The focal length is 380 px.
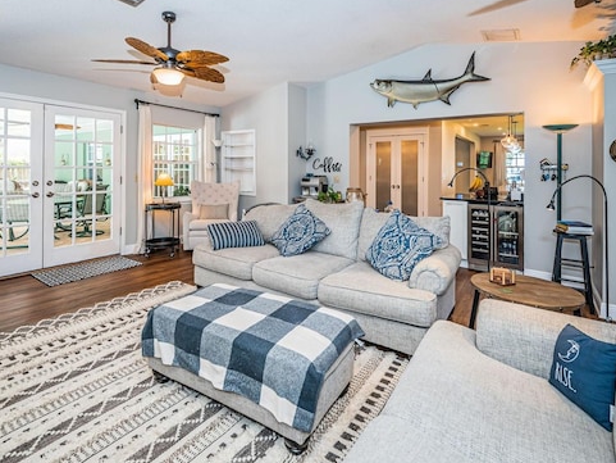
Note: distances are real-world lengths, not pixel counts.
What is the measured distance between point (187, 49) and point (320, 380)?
4059 millimetres

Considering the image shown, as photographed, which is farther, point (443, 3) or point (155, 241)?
point (155, 241)

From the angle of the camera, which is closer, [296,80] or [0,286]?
[0,286]

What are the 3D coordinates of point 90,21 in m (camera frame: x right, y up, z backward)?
(-1.95, 1.88, -3.39)

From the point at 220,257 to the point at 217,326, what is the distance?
1.73 metres

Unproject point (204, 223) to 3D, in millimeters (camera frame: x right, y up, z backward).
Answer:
(-1589, 112, -5748)

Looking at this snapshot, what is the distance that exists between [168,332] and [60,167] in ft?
13.5

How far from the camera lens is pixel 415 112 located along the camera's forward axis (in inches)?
213

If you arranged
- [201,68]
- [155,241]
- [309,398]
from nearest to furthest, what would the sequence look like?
[309,398]
[201,68]
[155,241]

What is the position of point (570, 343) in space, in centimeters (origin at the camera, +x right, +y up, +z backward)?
(98, -42, -144)

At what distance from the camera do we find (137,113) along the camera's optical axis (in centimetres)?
580

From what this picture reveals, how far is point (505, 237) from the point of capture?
503 centimetres

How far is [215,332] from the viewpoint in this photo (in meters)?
1.88

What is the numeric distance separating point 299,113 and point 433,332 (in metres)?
5.04

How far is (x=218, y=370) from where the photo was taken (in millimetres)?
1830

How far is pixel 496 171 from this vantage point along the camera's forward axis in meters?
10.5

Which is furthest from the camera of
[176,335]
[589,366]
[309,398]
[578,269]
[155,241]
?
[155,241]

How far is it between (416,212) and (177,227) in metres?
4.60

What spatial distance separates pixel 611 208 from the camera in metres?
3.40

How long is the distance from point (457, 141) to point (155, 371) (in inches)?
318

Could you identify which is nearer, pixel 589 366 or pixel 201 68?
pixel 589 366

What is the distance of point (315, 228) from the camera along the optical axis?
3597 mm

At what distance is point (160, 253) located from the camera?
19.4 feet
